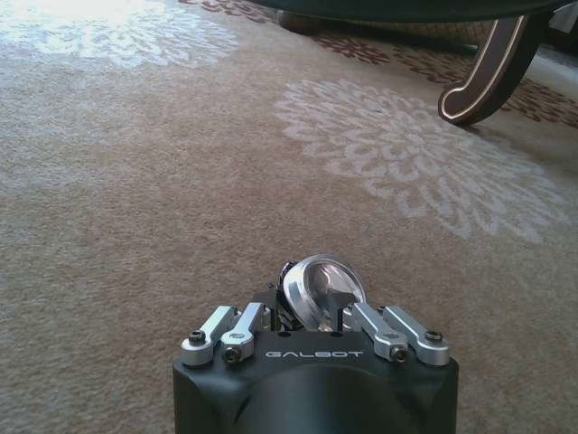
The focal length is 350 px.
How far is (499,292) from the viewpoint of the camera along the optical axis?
315mm

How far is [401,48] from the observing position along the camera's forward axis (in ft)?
3.445

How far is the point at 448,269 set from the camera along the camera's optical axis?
323mm

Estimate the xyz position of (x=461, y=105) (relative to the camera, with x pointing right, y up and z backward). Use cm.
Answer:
(31.5, 20.3, -62.1)

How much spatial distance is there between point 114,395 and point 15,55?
1.564 feet

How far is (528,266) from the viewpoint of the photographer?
0.357 m

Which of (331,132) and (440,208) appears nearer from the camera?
(440,208)

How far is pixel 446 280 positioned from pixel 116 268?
0.882 feet

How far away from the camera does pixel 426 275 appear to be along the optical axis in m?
0.311

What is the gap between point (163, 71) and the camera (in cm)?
51.7

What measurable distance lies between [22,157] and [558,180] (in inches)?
27.75

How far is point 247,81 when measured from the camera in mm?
565

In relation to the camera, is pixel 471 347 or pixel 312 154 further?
pixel 312 154

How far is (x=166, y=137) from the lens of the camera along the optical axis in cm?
38.2

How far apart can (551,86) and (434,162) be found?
101.4cm

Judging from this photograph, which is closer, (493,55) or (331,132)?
(331,132)

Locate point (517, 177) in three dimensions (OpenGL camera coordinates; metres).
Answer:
(0.350, 0.063, -0.523)

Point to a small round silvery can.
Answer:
(322, 287)
